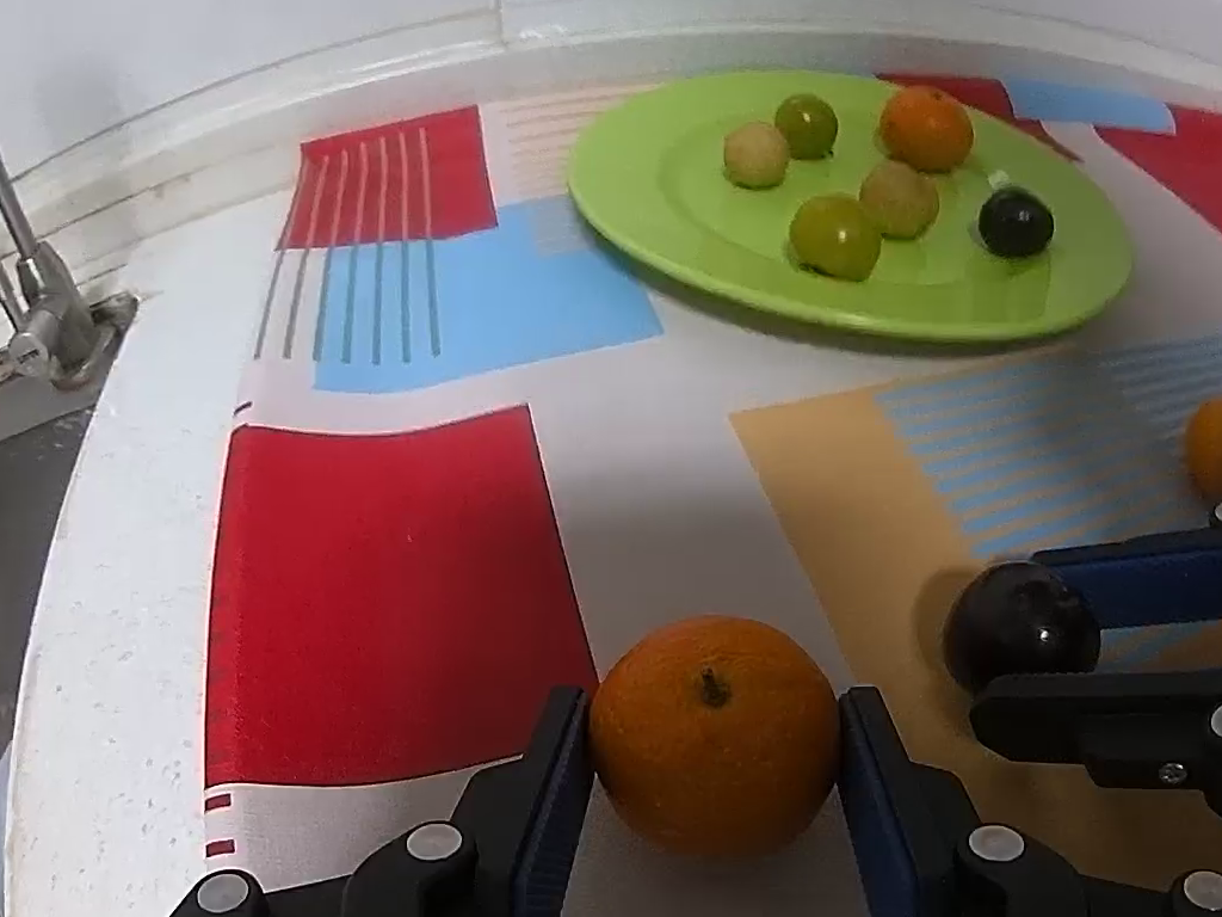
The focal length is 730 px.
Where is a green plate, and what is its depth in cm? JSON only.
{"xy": [676, 259], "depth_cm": 20.3}
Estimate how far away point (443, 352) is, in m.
0.204
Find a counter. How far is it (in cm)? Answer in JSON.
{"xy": [127, 665], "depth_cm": 13.6}
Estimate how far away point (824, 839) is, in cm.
12.4
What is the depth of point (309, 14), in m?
0.237
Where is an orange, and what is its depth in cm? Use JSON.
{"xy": [714, 733], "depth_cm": 9.7}
